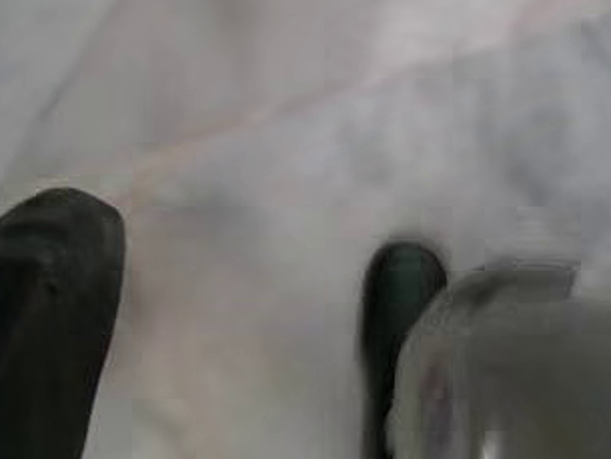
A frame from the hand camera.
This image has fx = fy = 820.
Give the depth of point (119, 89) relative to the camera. It's roughly 0.629 m from the lens.
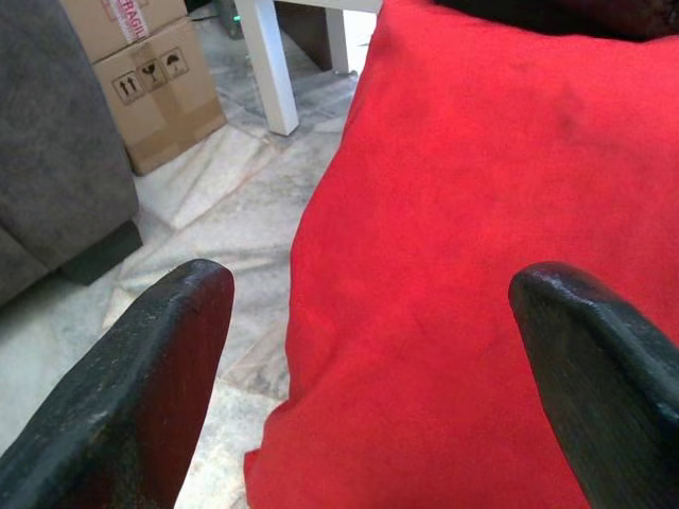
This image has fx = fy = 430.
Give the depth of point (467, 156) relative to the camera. It's roughly 0.256 m from the lens.
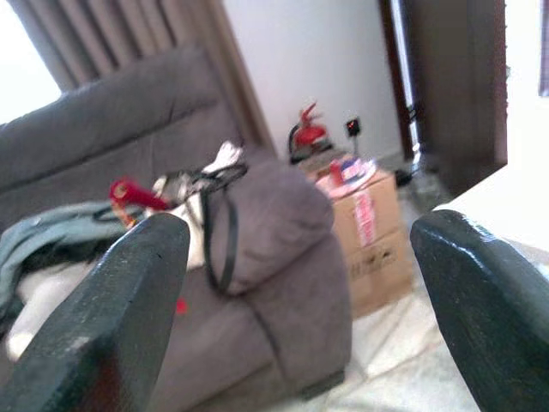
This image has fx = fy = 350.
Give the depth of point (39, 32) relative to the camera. It's roughly 1.224 m from the lens.
